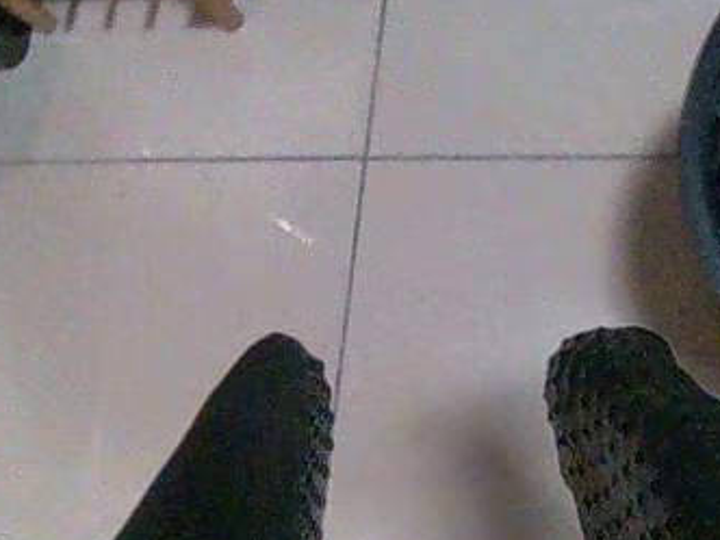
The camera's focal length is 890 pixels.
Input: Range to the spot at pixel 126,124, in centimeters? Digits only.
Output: 78.4
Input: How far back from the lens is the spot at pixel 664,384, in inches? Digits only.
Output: 3.1
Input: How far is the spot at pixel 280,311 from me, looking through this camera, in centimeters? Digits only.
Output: 69.5
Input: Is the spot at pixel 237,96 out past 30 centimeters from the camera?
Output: yes
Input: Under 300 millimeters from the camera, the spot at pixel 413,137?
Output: no
